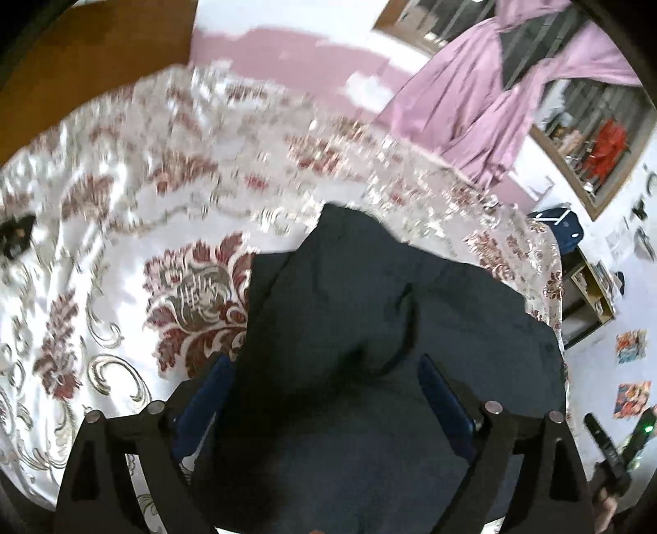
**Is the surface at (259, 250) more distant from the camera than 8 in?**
Yep

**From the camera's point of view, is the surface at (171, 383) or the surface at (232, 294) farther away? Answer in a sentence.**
The surface at (232, 294) is more distant.

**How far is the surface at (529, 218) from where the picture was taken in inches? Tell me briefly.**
Roughly 38.0 in.

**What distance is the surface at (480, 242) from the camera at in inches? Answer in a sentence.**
The depth is 20.4 in.

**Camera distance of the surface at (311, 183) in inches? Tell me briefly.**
Approximately 15.8 in.

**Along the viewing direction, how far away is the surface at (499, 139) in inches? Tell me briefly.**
Somewhere near 32.4 in.

